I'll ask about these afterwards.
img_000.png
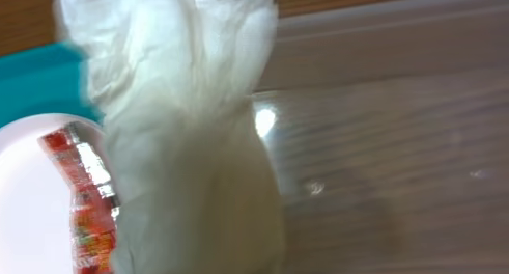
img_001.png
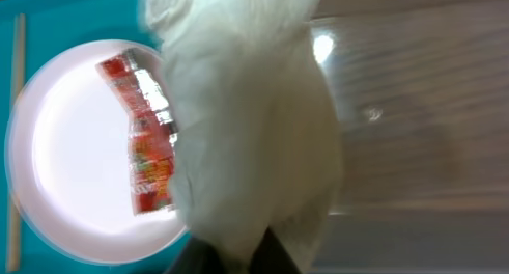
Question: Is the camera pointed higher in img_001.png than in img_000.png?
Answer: no

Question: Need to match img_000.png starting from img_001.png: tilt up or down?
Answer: up

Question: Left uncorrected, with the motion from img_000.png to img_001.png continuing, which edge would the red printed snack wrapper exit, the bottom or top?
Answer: top

